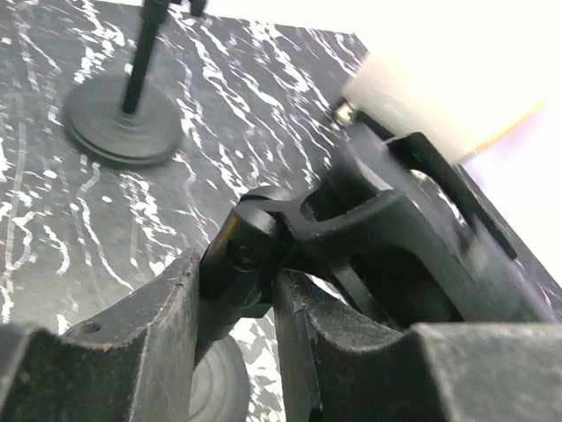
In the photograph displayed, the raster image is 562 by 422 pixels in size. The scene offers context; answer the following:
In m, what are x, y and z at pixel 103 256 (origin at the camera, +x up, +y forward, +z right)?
(-0.034, 0.275, -0.135)

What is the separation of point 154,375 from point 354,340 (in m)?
0.037

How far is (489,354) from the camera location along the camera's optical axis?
3.4 centimetres

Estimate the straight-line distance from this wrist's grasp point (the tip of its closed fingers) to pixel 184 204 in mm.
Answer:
204

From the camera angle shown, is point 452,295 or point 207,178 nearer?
point 452,295

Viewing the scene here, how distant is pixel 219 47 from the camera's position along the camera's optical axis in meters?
0.511

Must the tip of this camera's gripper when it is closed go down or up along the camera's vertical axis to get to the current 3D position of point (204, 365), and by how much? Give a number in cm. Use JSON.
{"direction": "down", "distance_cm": 8.9}

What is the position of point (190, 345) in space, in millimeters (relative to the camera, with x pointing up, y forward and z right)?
(-43, 119, -29)

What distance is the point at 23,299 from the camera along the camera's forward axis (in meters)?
0.232

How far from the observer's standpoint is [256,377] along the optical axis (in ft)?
0.931

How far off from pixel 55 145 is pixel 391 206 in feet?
1.040

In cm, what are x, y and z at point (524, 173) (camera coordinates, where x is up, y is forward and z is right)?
(5.8, 63.3, 38.0)

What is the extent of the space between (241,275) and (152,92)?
1.041ft

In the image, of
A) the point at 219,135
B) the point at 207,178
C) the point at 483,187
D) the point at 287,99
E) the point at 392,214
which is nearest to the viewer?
the point at 392,214

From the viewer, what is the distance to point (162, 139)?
348mm

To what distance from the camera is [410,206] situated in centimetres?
8.1

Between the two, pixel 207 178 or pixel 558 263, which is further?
pixel 558 263

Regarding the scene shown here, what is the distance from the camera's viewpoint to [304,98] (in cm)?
53.5

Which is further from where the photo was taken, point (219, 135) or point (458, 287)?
point (219, 135)

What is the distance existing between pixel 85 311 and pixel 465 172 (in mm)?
602

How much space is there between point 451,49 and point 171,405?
433mm

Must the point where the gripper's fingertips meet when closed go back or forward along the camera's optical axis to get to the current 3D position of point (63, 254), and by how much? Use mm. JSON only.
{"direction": "forward", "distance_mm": 113}

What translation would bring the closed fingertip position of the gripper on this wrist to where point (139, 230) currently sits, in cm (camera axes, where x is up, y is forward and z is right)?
(0.3, 15.4, -9.9)

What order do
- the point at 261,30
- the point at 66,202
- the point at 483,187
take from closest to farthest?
the point at 66,202 → the point at 261,30 → the point at 483,187

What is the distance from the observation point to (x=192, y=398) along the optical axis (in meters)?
0.246

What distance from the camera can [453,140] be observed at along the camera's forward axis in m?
0.463
